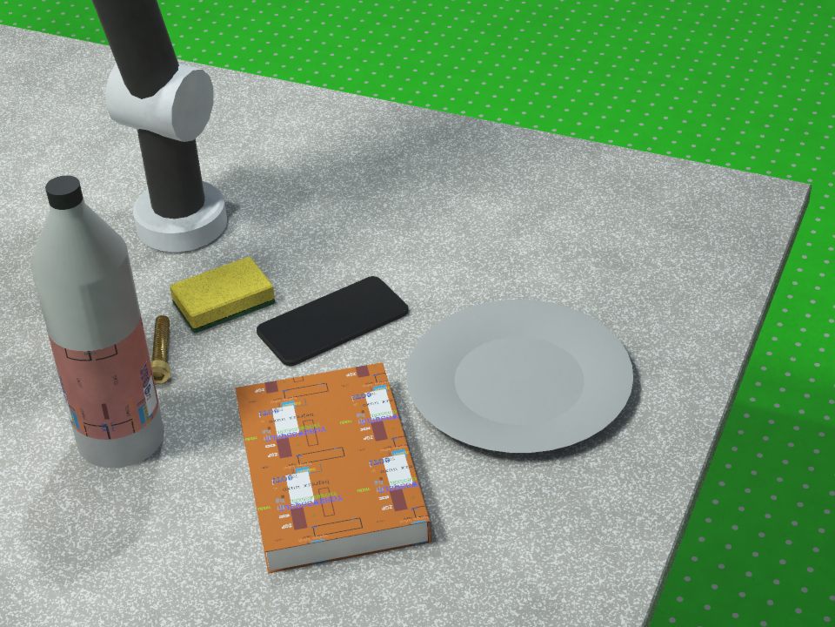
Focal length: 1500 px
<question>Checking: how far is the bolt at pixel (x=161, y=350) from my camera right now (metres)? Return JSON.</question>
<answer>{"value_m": 1.59}</answer>
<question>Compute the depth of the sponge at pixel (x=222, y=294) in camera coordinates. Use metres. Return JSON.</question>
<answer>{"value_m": 1.65}</answer>
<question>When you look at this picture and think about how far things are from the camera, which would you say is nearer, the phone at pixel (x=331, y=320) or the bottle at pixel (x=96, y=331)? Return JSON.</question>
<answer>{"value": "bottle"}</answer>
